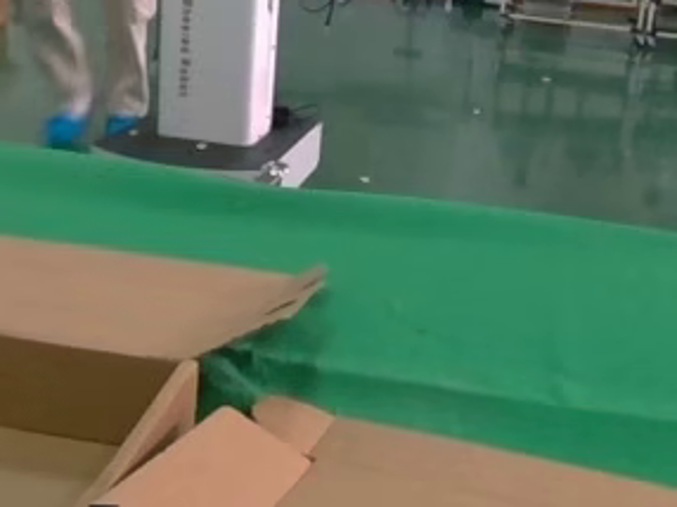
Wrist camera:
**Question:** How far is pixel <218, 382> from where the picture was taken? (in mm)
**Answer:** Approximately 513 mm

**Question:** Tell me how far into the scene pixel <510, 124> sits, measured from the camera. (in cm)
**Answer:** Approximately 399.9 cm

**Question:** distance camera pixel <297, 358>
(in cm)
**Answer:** Approximately 56.4 cm

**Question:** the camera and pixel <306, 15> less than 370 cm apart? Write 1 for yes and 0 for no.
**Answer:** 0

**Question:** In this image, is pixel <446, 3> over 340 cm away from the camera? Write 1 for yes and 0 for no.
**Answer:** 1

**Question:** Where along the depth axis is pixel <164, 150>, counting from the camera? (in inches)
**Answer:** Approximately 100.4 in

